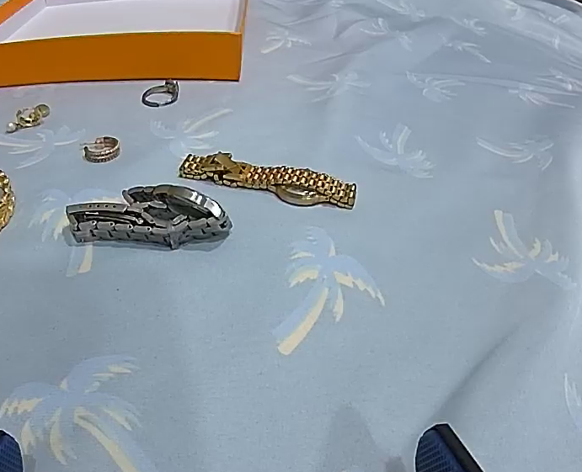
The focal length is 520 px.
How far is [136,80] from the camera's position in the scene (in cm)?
30.8

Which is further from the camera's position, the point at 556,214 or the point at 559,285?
the point at 556,214

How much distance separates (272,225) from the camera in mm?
206

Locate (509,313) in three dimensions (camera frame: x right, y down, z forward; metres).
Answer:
(0.081, 0.026, 0.179)

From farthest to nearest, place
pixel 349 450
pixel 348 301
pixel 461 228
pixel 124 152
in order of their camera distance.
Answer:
pixel 124 152
pixel 461 228
pixel 348 301
pixel 349 450

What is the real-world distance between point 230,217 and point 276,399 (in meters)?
0.086

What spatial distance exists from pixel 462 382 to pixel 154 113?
20.9 centimetres

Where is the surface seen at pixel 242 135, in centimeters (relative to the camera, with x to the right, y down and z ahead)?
(-2.4, -5.1, 25.9)

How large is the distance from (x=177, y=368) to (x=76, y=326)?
3.7cm

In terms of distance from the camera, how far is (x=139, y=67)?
11.90 inches

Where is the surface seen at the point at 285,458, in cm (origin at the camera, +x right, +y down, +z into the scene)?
(-0.1, 5.8, 12.9)

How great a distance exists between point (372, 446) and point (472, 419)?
3.4 cm

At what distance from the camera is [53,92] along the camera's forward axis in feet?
0.961

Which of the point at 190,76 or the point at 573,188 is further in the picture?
the point at 190,76

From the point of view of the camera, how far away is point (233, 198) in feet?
0.711

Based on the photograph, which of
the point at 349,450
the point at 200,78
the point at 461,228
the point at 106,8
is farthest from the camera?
the point at 106,8

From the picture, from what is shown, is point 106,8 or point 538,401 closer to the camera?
point 538,401

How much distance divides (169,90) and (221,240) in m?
0.142

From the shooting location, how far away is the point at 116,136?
0.824 ft

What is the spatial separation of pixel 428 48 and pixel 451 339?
31.0cm

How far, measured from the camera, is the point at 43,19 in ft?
1.356

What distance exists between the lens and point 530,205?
9.21 inches

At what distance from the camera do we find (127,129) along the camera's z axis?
0.847 feet
